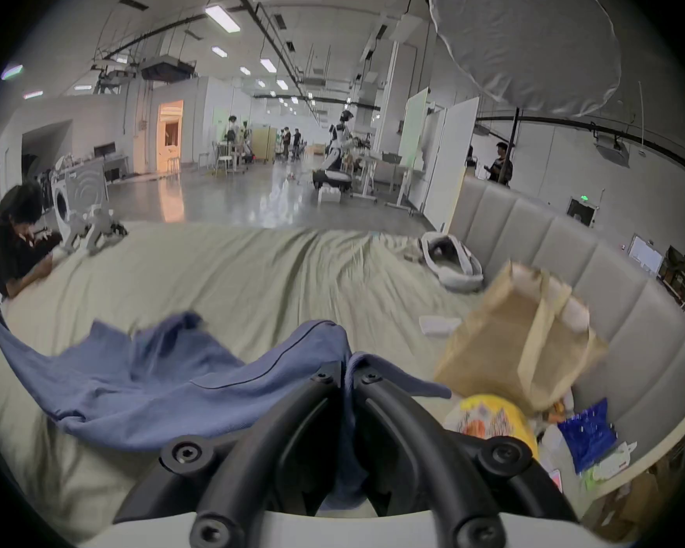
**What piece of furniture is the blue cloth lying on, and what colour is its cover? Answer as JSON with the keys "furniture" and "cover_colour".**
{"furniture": "bed", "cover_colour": "pale green"}

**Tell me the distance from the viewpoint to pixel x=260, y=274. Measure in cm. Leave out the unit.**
58

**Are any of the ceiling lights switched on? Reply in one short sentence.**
Yes, several of the ceiling lights are on.

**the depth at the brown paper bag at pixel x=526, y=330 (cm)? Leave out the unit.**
22

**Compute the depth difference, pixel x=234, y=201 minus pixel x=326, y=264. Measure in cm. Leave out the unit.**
225

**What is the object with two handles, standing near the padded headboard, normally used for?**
It is normally used for carrying shopping or other items.

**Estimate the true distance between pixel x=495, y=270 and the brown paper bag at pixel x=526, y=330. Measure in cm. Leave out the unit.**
49

